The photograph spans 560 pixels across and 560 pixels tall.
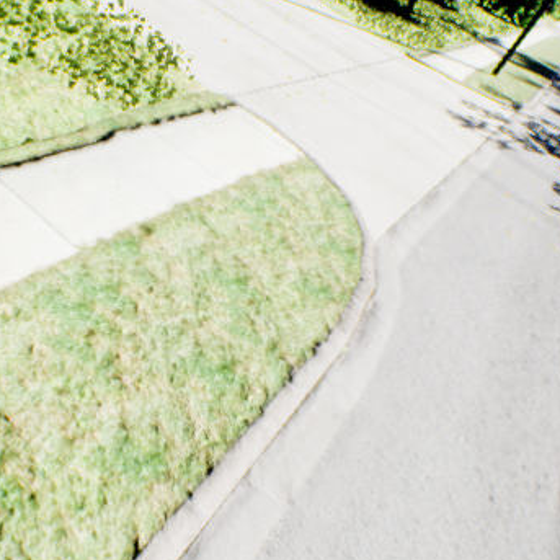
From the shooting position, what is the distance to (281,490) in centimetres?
353

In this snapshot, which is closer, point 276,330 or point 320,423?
point 320,423

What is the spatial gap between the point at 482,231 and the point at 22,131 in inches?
262

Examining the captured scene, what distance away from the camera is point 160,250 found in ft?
14.9

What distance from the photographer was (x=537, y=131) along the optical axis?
15.8 metres

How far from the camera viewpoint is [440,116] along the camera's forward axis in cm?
1223

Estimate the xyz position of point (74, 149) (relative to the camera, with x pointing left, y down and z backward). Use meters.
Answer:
(2.09, -1.32, -5.08)

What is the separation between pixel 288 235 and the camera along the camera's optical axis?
225 inches

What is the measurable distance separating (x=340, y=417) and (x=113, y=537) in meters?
2.14

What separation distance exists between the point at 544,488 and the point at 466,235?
4.09 metres

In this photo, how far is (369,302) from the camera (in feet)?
18.6

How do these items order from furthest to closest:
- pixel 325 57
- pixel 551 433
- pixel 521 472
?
pixel 325 57 → pixel 551 433 → pixel 521 472

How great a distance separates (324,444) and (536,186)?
9.48 m

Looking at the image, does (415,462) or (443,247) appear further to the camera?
(443,247)

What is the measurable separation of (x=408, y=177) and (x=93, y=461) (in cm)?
717

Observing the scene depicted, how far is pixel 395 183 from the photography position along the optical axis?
8358mm

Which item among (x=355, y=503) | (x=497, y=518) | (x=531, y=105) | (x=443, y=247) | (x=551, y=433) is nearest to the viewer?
(x=355, y=503)

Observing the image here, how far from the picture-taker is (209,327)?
4.15 m

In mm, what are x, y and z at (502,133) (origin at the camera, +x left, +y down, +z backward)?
(-5239, -3533, -13758)

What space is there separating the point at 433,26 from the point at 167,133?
784 inches

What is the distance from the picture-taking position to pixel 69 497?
2.69 m

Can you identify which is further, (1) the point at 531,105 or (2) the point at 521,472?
(1) the point at 531,105

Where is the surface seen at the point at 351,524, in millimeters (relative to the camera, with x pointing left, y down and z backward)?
(-465, 1662, -3604)
